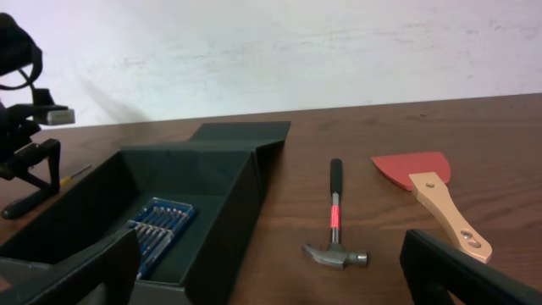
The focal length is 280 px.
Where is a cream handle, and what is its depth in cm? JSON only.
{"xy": [432, 194], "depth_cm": 31.5}
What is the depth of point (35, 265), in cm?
21.6
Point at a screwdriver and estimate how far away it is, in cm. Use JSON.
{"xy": [66, 179], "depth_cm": 47.3}
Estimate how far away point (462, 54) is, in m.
0.51
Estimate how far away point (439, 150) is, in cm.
41.3
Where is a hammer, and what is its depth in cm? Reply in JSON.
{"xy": [335, 257], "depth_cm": 26.8}
